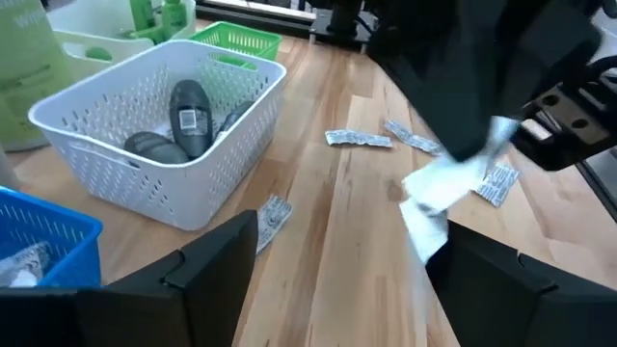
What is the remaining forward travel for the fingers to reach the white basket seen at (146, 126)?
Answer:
0.25 m
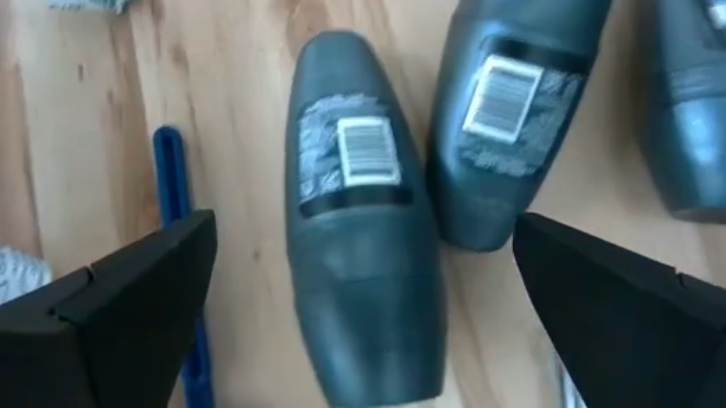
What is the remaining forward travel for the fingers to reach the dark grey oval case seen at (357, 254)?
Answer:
0.01 m
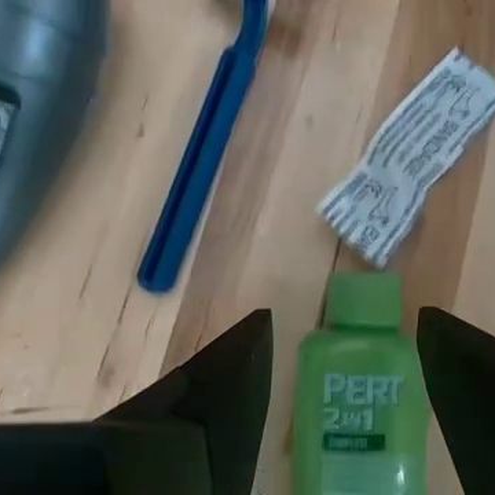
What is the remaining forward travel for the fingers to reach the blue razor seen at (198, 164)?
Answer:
0.05 m
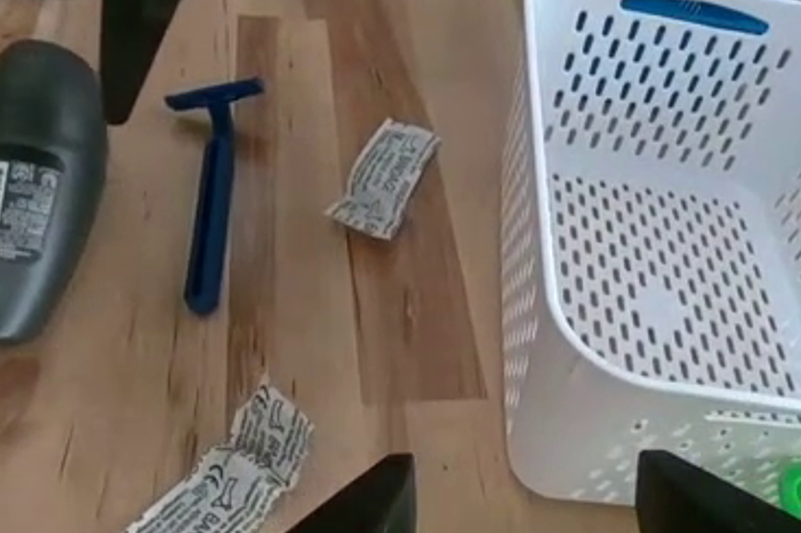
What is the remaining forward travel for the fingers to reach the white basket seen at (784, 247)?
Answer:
0.22 m
